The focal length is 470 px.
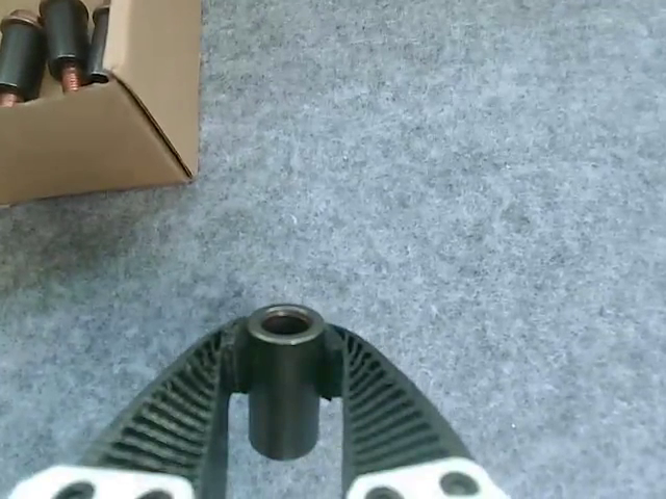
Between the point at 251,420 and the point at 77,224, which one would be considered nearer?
the point at 251,420

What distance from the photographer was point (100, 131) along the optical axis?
158 mm

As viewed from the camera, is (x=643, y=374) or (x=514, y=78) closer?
(x=643, y=374)

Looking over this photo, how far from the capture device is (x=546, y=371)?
0.535ft

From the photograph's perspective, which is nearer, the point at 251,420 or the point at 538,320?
the point at 251,420

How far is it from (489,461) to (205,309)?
11.4 cm

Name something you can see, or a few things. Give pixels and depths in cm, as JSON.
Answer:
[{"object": "black sleeve", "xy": [282, 379], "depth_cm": 11.0}, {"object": "cardboard box", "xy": [114, 125], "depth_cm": 15.5}]

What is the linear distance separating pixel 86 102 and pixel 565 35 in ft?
0.649

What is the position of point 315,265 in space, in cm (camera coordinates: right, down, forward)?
(-0.9, 0.6, 18.3)

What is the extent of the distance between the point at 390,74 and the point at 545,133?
0.072 meters

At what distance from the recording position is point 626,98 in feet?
0.648

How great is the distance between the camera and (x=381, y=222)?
7.37 inches

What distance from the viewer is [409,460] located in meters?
0.080

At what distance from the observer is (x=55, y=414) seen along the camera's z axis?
6.75 inches

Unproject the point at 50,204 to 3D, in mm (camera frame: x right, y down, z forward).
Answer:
(-125, -20, 204)

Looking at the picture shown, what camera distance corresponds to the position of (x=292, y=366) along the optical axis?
0.109 meters

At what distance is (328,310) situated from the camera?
0.578ft

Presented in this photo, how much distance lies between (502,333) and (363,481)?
10.9 centimetres
